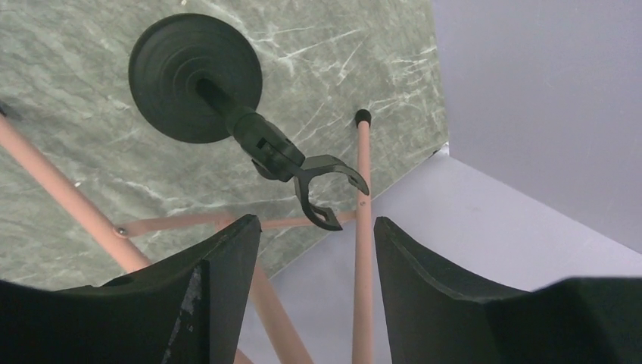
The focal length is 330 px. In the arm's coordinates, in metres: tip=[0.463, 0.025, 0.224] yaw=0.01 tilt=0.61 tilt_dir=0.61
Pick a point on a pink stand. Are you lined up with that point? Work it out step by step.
Pink stand: at (110, 234)
Spot straight below the gripper: (208, 96)
Error right in the picture ≈ -0.092 m
Error up in the picture ≈ -0.035 m
Picture right, in the arm's axes = (cos(yaw), sin(yaw)) = (cos(0.01), sin(0.01)) = (1.000, 0.010)
Picture up, in the arm's axes = (-sin(yaw), cos(yaw)) = (-0.010, 1.000)
Move = error right × picture right + error up × picture up = -0.092 × (1.000, 0.010) + (-0.035) × (-0.010, 1.000) = (-0.092, -0.036) m
Goal = tip + move = (0.463, 0.025) + (-0.092, -0.036) = (0.371, -0.011) m
Distance to move = √((-0.092)² + (-0.036)²) = 0.099 m
Lined up (within 0.02 m)? 0.099 ≥ 0.02, so no
